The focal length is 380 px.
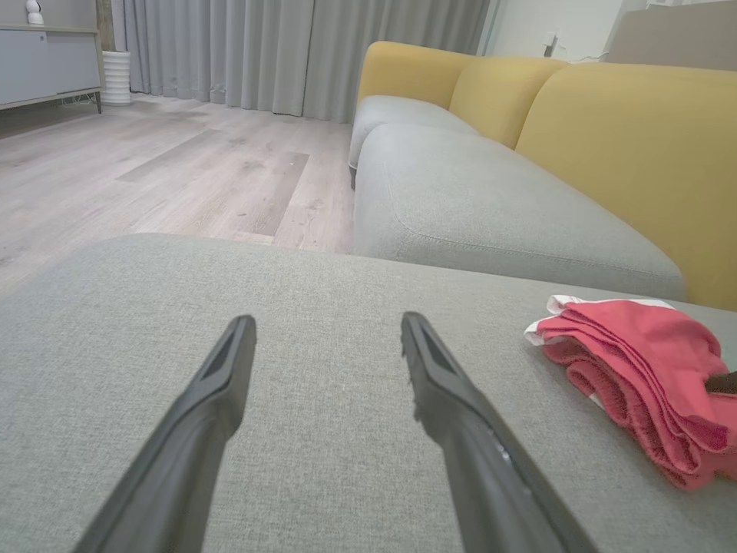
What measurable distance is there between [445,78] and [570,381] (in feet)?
8.89

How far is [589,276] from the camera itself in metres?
0.67

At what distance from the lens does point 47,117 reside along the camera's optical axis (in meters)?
2.08

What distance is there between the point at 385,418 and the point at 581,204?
32.64 inches

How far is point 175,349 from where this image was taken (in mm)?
251

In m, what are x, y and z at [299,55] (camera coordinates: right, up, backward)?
(-0.600, 1.904, -3.243)

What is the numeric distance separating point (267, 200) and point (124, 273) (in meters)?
1.26

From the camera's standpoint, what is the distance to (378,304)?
34.5 cm

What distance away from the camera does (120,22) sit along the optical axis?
295.9 centimetres

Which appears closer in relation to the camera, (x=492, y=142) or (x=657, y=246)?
(x=657, y=246)

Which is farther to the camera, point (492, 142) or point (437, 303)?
point (492, 142)

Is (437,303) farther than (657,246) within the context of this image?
No

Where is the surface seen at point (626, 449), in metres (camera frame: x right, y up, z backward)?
(0.165, -0.111, -0.248)

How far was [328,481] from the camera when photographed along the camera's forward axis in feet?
0.63

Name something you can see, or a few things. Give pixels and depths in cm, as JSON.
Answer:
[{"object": "wooden floor", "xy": [64, 177], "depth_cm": 137.5}]

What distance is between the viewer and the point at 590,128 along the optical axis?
1152mm

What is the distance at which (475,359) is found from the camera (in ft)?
0.97

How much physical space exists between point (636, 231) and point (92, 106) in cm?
323.0
